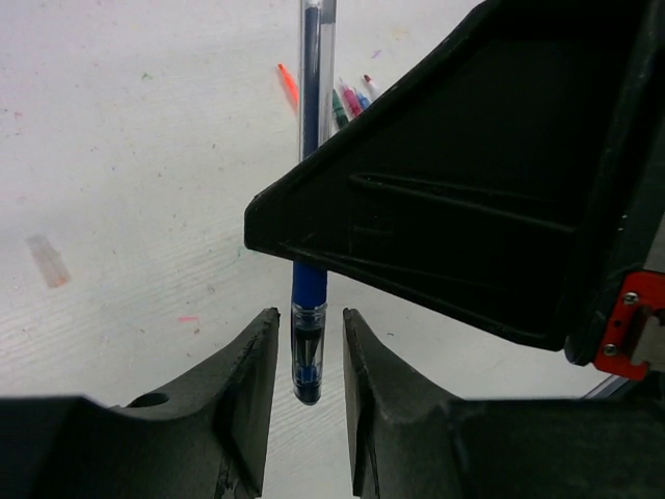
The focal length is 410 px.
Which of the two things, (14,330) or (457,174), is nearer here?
(457,174)

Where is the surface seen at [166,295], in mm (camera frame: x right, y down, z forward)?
(-113, 28, 266)

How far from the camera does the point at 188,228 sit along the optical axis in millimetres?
279

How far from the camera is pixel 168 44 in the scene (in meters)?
0.303

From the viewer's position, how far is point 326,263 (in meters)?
0.101

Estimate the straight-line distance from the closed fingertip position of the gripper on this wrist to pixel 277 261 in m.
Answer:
0.152

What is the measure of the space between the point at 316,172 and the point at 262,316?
62 mm

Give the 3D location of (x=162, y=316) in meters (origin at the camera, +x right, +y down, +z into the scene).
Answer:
(-0.115, 0.041, 0.262)

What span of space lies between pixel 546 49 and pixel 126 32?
322 mm

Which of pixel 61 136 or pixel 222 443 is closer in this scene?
pixel 222 443

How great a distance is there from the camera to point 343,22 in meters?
0.361

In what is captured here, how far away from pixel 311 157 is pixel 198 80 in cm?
25.5

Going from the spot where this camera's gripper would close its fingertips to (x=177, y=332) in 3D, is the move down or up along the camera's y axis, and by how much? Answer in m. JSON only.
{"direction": "down", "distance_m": 0.027}

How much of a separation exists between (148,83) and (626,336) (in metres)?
0.323

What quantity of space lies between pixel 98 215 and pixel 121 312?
0.214 feet

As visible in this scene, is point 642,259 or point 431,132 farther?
point 431,132

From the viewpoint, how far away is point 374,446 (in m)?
0.061

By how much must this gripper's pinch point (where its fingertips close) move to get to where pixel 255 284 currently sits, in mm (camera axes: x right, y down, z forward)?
(-51, -2, 138)

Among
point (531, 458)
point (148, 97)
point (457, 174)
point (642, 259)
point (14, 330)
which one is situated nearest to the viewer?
point (531, 458)

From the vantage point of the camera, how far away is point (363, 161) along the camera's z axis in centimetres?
9.1

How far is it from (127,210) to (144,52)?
0.403ft

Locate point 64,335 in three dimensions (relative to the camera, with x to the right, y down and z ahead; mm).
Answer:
(-166, 50, 242)

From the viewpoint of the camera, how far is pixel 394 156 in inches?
3.46

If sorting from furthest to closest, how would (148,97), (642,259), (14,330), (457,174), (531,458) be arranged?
(148,97)
(14,330)
(457,174)
(642,259)
(531,458)

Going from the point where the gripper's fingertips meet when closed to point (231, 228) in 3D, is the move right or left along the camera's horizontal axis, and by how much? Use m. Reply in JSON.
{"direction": "left", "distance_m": 0.069}

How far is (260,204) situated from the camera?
0.106 m

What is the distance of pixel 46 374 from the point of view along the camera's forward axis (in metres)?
0.235
